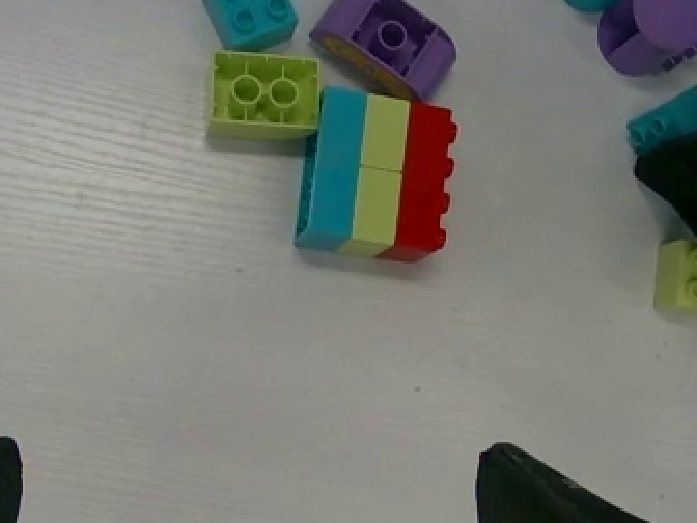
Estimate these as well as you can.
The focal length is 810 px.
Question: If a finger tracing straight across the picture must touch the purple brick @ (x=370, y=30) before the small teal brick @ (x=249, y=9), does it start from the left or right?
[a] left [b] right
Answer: b

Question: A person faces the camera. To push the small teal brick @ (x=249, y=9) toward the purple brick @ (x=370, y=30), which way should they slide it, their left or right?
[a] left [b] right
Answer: a

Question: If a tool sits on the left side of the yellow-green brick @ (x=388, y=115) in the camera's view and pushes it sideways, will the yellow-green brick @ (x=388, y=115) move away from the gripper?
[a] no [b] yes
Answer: b

